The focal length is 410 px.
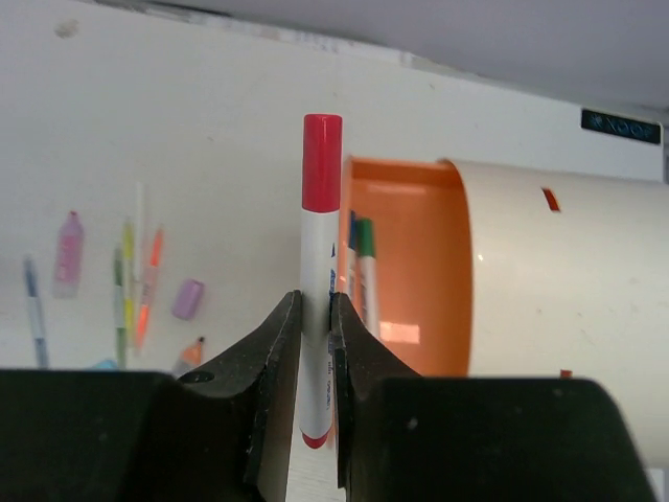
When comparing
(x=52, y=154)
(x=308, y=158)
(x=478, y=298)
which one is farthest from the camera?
(x=52, y=154)

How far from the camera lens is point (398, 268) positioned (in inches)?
11.99

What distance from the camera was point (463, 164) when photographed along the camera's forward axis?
28.2cm

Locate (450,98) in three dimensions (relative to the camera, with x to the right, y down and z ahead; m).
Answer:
(0.156, -0.215, 0.552)

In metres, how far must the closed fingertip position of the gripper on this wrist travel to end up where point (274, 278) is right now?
0.339

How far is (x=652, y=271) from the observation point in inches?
9.38

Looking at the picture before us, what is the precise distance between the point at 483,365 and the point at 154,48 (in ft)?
1.910

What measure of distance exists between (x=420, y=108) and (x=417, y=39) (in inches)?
4.00

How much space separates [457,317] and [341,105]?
1.179 ft

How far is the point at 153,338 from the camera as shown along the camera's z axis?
46.0cm

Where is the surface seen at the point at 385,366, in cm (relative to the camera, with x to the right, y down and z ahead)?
(1.0, 2.2, 8.3)

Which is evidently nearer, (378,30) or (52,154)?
(52,154)

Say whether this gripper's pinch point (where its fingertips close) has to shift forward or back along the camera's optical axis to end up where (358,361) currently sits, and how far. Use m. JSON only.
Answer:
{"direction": "back", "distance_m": 0.064}

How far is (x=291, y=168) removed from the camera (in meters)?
0.517

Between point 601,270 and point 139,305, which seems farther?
point 139,305

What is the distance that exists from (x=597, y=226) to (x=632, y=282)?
0.125ft

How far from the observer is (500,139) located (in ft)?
1.766

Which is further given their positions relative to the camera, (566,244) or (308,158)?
(566,244)

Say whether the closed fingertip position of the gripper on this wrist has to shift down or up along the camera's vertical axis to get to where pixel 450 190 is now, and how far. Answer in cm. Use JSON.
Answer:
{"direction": "up", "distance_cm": 6.9}

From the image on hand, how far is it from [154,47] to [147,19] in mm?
50

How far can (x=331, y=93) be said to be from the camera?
54.8cm

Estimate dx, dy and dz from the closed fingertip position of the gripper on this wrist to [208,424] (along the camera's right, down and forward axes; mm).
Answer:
(-8, 3, -102)

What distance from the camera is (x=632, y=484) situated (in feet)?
0.095

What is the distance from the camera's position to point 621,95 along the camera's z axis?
0.572 metres

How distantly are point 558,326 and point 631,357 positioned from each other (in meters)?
0.046

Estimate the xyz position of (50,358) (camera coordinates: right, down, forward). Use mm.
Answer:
(-316, 112, 450)

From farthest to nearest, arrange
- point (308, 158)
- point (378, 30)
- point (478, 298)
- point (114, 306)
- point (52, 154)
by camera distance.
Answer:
point (378, 30)
point (52, 154)
point (114, 306)
point (478, 298)
point (308, 158)
